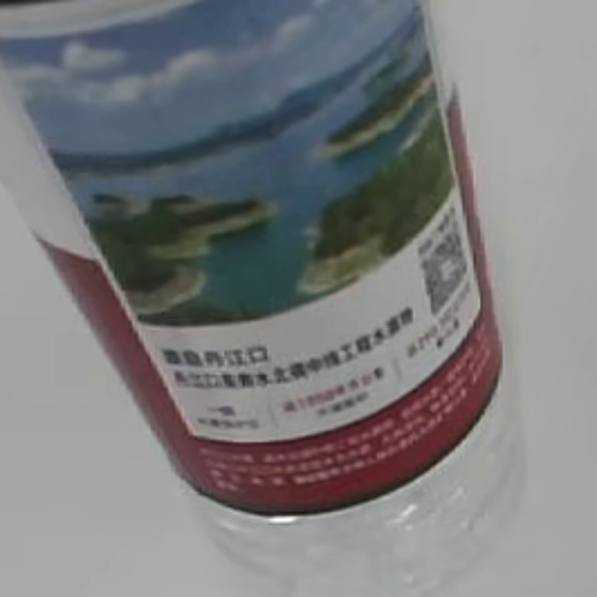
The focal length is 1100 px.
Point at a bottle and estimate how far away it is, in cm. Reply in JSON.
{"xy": [225, 140], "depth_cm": 12.1}
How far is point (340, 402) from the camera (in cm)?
15.5
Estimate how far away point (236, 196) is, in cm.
12.7
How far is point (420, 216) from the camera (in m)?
0.14
